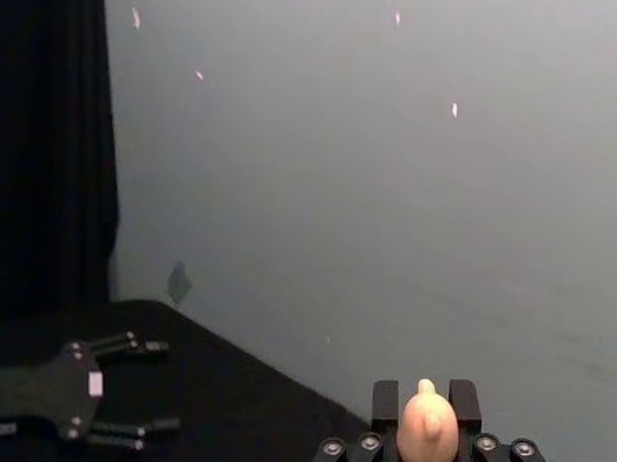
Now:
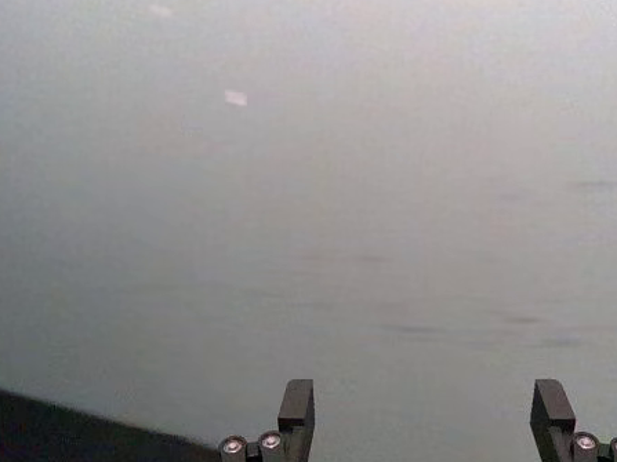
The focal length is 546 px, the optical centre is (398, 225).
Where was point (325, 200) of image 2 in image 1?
[529, 223]
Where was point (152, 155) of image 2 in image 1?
[368, 150]
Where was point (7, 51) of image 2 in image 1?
[258, 40]
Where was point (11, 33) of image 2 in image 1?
[265, 25]
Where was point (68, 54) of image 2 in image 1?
[309, 49]
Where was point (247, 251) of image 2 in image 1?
[441, 256]
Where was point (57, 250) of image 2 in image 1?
[268, 218]
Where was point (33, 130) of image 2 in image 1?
[267, 111]
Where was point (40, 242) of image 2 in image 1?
[255, 208]
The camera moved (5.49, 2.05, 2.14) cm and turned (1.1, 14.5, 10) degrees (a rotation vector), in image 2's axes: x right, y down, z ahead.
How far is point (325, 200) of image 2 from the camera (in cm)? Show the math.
Match in image 1: (529, 223)
Lens distortion: small
Without the rotation = (529, 223) rotated by (-1.1, -14.5, -10) degrees = (388, 223)
Shift in x = 388 - 325 = 63 px
Pixels from centre = 388 - 398 = -10 px
Depth = (focal length * move right - pixels from centre * move ahead) / shift = (546 * 5.49 - (-10) * 2.14) / 63 = (2997.54 - (-21.4)) / 63 = 3018.94 / 63 = 47.9 cm
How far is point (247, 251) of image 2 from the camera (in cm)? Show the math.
Match in image 1: (441, 256)
Lens distortion: small
Without the rotation = (441, 256) rotated by (-1.1, -14.5, -10) degrees = (308, 271)
Shift in x = 308 - 247 = 61 px
Pixels from centre = 308 - 398 = -90 px
Depth = (focal length * move right - pixels from centre * move ahead) / shift = (546 * 5.49 - (-90) * 2.14) / 61 = (2997.54 - (-192.6)) / 61 = 3190.14 / 61 = 52.3 cm
